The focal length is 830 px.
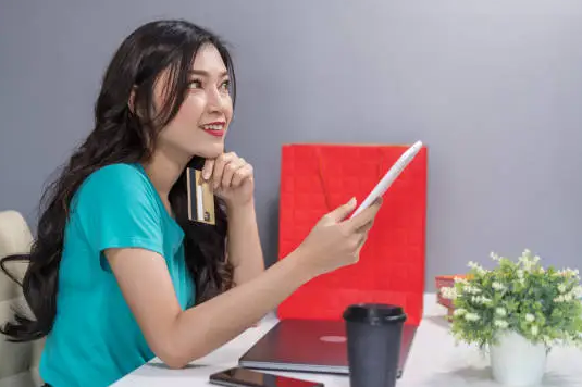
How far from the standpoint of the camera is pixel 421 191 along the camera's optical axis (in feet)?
5.06

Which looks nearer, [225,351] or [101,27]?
[225,351]

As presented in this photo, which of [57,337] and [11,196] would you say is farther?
[11,196]

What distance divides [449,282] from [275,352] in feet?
1.47

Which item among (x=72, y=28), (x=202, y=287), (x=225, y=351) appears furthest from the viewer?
(x=72, y=28)

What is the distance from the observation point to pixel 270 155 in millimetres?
1786

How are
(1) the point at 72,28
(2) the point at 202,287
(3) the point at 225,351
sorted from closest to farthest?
(3) the point at 225,351 < (2) the point at 202,287 < (1) the point at 72,28

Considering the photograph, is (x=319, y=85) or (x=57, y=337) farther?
(x=319, y=85)

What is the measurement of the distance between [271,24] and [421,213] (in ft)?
1.76

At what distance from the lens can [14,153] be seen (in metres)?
1.84

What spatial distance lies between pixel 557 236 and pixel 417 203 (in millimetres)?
350

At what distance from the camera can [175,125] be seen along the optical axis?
138cm

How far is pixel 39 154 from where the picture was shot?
184 cm

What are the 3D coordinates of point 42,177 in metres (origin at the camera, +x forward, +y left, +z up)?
(1.84, 0.56, 0.04)

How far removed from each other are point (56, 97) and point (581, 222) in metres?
1.16

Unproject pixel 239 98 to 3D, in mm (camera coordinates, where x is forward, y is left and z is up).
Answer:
(1783, 111, 206)

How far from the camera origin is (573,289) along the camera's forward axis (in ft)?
3.50

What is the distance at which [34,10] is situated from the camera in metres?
1.83

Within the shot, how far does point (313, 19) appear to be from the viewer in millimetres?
1745

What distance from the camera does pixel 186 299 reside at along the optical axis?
1502 mm

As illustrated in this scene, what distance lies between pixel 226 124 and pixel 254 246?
0.26 metres

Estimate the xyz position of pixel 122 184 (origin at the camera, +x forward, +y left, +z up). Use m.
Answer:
(1.27, 0.26, 0.01)

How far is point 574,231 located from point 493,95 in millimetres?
324
